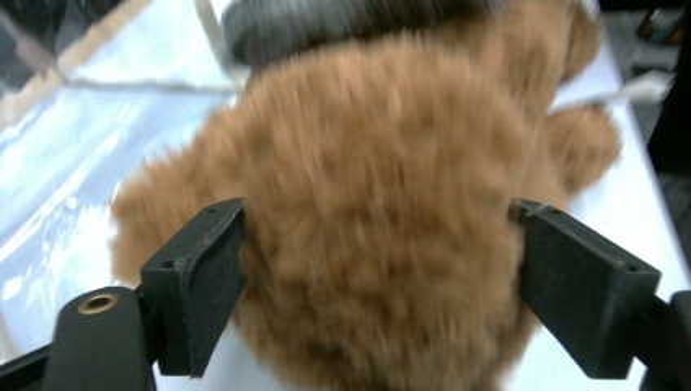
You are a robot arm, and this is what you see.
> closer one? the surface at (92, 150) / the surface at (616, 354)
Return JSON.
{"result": "surface at (616, 354)"}
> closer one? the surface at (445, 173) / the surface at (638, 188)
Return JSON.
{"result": "surface at (445, 173)"}
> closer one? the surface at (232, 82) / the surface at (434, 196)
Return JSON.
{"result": "surface at (434, 196)"}
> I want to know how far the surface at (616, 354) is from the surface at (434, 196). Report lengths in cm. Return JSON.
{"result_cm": 4.5}
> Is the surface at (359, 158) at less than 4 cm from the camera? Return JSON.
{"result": false}
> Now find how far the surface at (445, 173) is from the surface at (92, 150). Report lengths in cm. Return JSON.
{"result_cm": 30.5}
